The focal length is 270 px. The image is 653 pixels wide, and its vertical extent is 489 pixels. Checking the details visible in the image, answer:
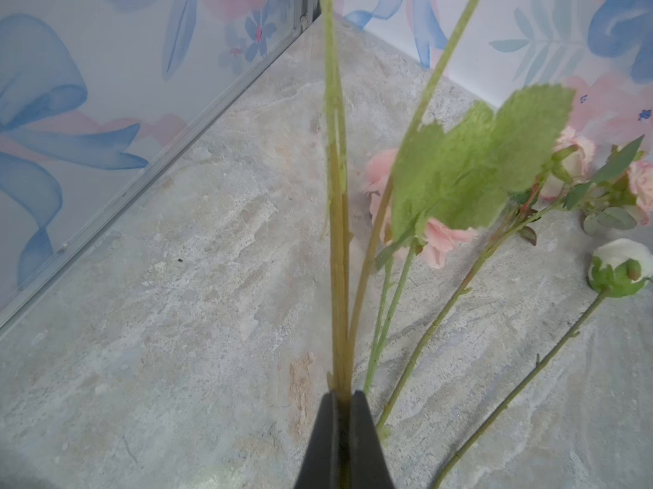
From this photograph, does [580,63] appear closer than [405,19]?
Yes

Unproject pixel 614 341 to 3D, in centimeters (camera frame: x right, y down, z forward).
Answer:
(29.6, 9.3, 26.1)

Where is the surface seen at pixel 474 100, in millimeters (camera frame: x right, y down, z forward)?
(203, -183, 366)

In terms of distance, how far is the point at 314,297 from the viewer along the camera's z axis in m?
0.241

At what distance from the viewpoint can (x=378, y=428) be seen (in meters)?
0.206

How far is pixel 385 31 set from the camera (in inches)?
15.74

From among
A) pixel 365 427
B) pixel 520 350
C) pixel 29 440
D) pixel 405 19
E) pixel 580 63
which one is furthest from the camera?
pixel 405 19

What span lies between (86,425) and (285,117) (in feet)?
0.976

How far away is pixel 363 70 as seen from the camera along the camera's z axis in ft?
1.175

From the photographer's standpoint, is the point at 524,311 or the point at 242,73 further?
the point at 242,73

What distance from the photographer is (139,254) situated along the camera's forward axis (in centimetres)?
23.7

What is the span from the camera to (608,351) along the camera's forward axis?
0.256 metres

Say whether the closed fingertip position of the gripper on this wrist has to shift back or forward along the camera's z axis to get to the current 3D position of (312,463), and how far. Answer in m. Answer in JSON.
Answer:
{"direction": "back", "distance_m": 0.030}

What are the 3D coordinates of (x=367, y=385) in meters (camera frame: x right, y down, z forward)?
(0.034, 0.107, 0.217)

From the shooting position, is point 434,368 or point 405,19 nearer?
point 434,368

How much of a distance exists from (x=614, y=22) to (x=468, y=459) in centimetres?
42.9

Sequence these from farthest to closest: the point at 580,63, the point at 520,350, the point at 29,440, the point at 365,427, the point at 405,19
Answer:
the point at 405,19 → the point at 580,63 → the point at 520,350 → the point at 29,440 → the point at 365,427

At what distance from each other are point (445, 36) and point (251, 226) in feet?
1.155

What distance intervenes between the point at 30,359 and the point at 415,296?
0.297 m

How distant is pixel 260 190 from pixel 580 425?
0.356 m

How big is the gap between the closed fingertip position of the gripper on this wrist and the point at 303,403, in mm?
134

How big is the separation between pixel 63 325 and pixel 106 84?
184mm

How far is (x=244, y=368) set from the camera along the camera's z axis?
0.704 feet

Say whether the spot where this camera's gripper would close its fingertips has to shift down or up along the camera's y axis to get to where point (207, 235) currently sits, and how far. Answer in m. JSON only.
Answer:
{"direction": "up", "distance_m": 0.060}

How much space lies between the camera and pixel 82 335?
0.211m

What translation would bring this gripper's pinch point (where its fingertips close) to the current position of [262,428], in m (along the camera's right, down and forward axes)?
(-0.051, 0.074, 0.108)

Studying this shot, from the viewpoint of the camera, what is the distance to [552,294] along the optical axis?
272mm
